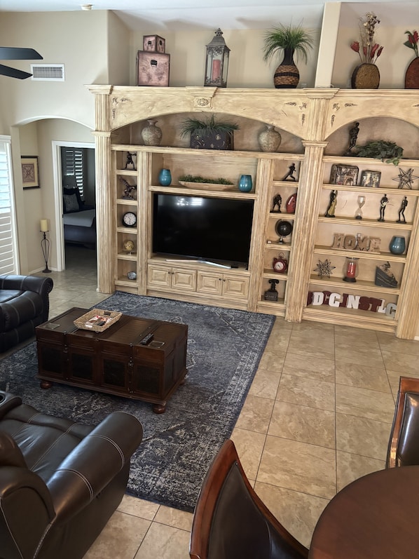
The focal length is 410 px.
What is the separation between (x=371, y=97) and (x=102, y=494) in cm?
460

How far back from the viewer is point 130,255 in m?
6.10

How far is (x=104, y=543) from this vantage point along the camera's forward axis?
2201 mm

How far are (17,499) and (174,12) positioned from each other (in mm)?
5450

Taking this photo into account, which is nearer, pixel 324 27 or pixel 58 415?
pixel 58 415

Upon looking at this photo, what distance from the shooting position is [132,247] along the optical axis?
244 inches

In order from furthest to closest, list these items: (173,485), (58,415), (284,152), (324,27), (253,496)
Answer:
1. (284,152)
2. (324,27)
3. (58,415)
4. (173,485)
5. (253,496)

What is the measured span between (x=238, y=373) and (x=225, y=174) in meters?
2.95

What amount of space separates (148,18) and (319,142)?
2.72 metres

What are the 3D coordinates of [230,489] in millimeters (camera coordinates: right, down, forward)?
(70, 690, 1357)

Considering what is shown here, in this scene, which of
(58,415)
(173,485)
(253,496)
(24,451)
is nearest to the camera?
(253,496)

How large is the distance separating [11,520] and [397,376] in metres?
3.78

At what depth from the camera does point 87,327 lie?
3.53 m

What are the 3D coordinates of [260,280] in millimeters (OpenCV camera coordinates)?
(697, 19, 5598)

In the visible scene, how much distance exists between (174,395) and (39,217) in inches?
183

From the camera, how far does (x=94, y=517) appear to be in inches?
81.7

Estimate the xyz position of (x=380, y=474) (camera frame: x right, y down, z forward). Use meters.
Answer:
(0.64, 0.73, 1.56)

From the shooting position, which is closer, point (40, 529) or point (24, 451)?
point (40, 529)

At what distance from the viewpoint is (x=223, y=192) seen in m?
5.47

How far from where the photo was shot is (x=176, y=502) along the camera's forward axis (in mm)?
2473

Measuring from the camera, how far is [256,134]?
554cm

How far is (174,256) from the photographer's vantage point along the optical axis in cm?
612

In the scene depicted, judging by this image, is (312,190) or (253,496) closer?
(253,496)
